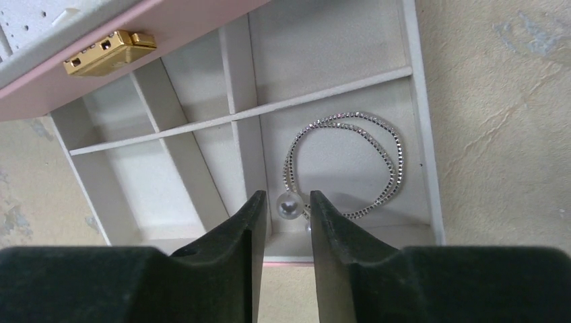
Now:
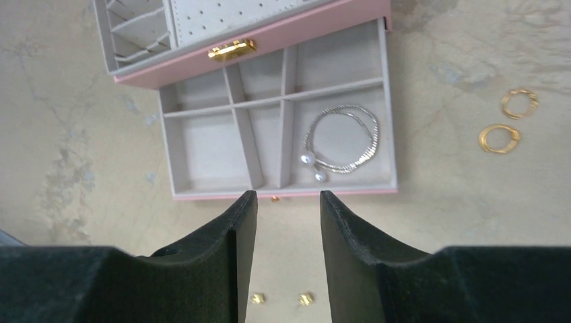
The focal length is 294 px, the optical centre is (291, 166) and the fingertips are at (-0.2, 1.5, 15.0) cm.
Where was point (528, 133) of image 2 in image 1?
out of view
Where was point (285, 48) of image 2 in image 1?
[219, 29]
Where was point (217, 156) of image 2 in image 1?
[163, 197]
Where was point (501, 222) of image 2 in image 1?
out of view
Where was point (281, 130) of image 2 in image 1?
[240, 166]
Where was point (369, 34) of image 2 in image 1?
out of view
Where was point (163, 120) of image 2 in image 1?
[72, 160]
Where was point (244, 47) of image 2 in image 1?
[122, 49]
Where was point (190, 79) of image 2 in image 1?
[90, 93]
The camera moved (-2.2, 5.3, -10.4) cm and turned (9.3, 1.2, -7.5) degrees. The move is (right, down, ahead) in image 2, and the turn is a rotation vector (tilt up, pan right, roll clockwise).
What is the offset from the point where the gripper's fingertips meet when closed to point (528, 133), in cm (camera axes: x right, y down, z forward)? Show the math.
Match in image 1: out of view, so can't triangulate
Estimated depth ≈ 21.6 cm
Right of the camera ≈ 17.7 cm
Down from the camera ≈ -2.5 cm
From the fingertips = (right, down, depth) - fingertips = (17.7, -2.5, 21.6) - (-0.2, 1.5, 15.0) = (17.9, -4.0, 6.6) cm
Between the fingers? no
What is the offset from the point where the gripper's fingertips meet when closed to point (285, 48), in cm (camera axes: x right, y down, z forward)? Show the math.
Match in image 1: (219, 29)
Lens distortion: small
Corrected for the turn = (219, 29) rotated by (-9.3, -1.2, 7.5) degrees = (232, 75)
Parallax in x = 232 - 285 = -53 px
Pixels from centre = 232 - 291 = -59 px
Depth = (focal length * move right - pixels from centre * move ahead) / parallax = (294 * (-2.2) - (-59) * (-10.4)) / (-53) = (-646.8 - 613.6) / (-53) = -1260.4 / (-53) = 23.8 cm
Right of the camera = (x - centre x) * depth / focal length = (285 - 291) * 23.8 / 294 = -0.5 cm
Down from the camera = (y - centre y) * depth / focal length = (48 - 166) * 23.8 / 294 = -9.6 cm
From the fingertips = (right, down, depth) - fingertips = (-0.5, -9.6, 23.8) - (-0.2, 1.5, 15.0) = (-0.3, -11.1, 8.8) cm
Between the fingers? no
